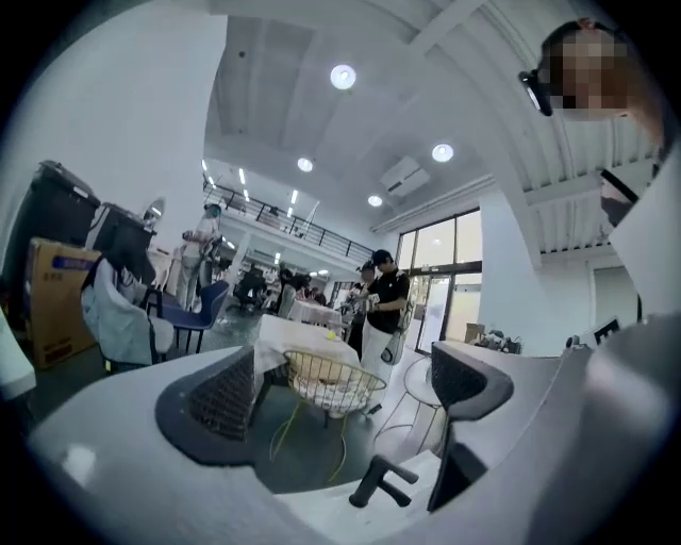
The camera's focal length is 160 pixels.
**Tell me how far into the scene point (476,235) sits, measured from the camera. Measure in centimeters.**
378.3 cm

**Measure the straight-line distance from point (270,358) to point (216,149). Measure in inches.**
319.6 in

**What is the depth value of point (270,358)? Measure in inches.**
30.4 in

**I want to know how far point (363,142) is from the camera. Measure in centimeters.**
434.4 cm

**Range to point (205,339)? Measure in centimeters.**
156.3 cm

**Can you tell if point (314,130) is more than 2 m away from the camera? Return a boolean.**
true

